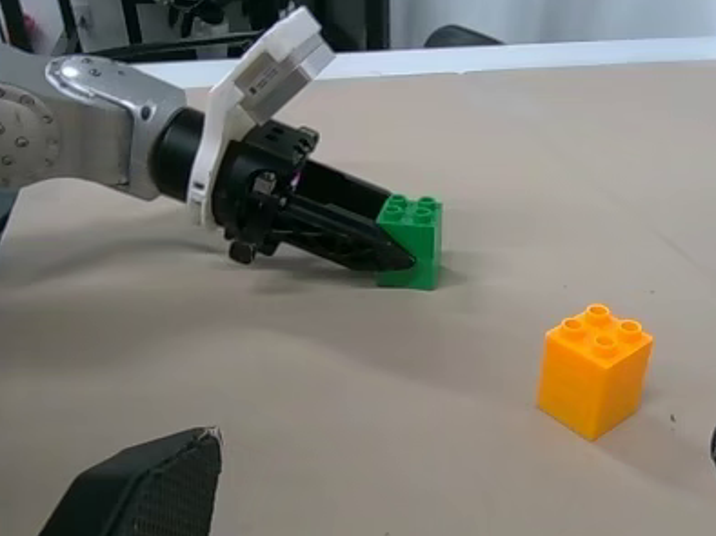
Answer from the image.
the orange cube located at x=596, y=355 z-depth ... 27.9 centimeters
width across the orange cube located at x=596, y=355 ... 4.2 centimeters
